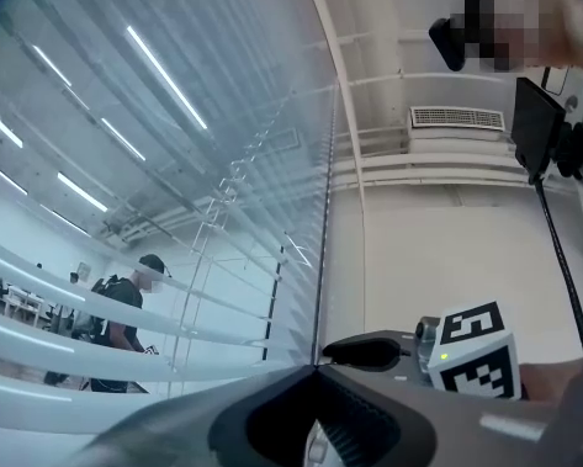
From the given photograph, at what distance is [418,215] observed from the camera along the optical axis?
5.150 feet

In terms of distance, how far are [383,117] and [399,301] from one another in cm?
179.1

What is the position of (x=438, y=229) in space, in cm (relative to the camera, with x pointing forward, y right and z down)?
(141.5, 132.3, -8.3)

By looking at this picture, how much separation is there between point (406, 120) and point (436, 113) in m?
0.48

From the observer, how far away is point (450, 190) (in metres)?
1.62

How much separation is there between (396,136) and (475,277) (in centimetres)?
154.5

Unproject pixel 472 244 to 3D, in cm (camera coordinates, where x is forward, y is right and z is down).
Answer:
(122.0, 159.0, 2.6)

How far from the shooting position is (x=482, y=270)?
1.07 m

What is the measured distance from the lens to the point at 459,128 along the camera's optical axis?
1.17m

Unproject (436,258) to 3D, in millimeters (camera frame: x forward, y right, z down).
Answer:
(1274, 1205, 163)

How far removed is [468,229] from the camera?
1.31 meters

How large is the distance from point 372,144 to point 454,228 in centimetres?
116.5

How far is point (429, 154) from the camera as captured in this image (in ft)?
4.39

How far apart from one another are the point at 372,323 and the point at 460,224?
1.28 m

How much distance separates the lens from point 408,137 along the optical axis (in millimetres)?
1449

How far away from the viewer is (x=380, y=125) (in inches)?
68.86

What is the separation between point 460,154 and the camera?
48.85 inches

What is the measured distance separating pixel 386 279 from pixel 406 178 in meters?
0.93
